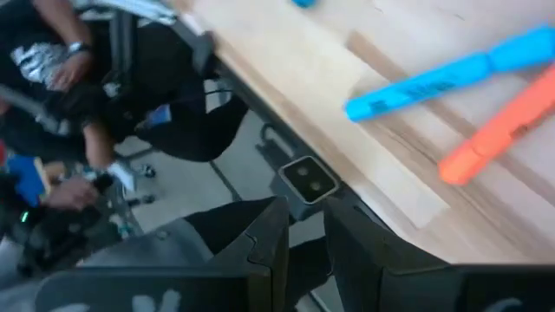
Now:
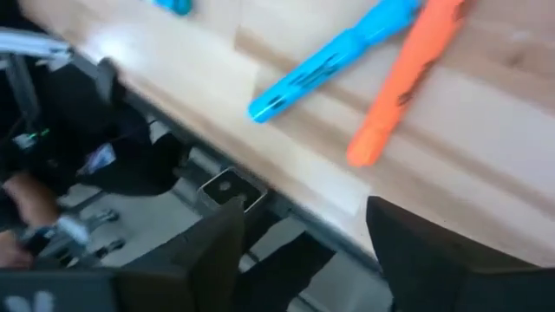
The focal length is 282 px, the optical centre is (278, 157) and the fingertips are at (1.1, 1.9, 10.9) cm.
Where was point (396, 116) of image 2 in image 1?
[504, 145]
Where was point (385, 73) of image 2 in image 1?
[503, 102]
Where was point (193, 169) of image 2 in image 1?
[273, 149]
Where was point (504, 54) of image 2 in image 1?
out of view
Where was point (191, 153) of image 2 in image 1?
[267, 133]
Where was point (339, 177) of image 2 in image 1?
[417, 188]
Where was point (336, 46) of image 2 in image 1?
[462, 67]
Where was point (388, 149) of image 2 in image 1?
[483, 174]
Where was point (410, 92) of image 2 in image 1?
[529, 125]
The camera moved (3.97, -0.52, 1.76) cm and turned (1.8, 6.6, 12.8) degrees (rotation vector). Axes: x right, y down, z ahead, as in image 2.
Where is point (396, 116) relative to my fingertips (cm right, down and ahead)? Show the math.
In image 1: (504, 145)
Lens distortion: small
With the camera's turn undone = (504, 145) rotated by (-1.8, -6.6, -12.8) degrees = (448, 112)
Parallax in x = 448 - 396 = 52 px
Pixels from centre = 448 - 278 = 170 px
Depth = (focal length × move right - pixels from centre × move ahead) / parallax = (282 × 3.97 - 170 × 1.76) / 52 = (1119.54 - 299.2) / 52 = 820.34 / 52 = 15.8 cm
Right of the camera = (x - centre x) × depth / focal length = (396 - 278) × 15.8 / 282 = 6.6 cm
Down from the camera = (y - centre y) × depth / focal length = (116 - 157) × 15.8 / 282 = -2.3 cm
From the fingertips = (right, down, depth) - fingertips = (6.6, -2.3, 15.8) - (1.1, 1.9, 10.9) = (5.5, -4.2, 4.9) cm
Would the fingertips close on that exact spot? no
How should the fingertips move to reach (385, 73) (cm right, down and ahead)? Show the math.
In image 1: (503, 102)
Lens distortion: small
With the camera's turn undone = (503, 102) rotated by (-1.8, -6.6, -12.8) degrees = (438, 74)
Parallax in x = 438 - 385 = 53 px
Pixels from centre = 438 - 278 = 160 px
Depth = (focal length × move right - pixels from centre × move ahead) / parallax = (282 × 3.97 - 160 × 1.76) / 53 = (1119.54 - 281.6) / 53 = 837.94 / 53 = 15.8 cm
Right of the camera = (x - centre x) × depth / focal length = (385 - 278) × 15.8 / 282 = 6.0 cm
Down from the camera = (y - centre y) × depth / focal length = (73 - 157) × 15.8 / 282 = -4.7 cm
From the fingertips = (right, down, depth) - fingertips = (6.0, -4.7, 15.8) - (1.1, 1.9, 10.9) = (4.9, -6.6, 4.9) cm
Would the fingertips close on that exact spot? no
